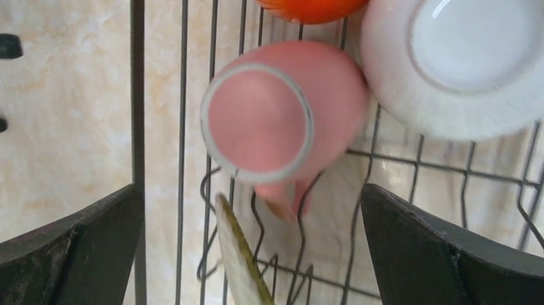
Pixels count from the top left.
In an upside-down mirrored copy of this picture, flipped only top to bottom, which half holds the part of the white plate near column 479, row 38: right or left?
(a) left (b) right
Answer: b
After a horizontal flip (left swapped with right), which half of the image would the part of the white plate near column 479, row 38 be in, left or right?
(a) right (b) left
Answer: b
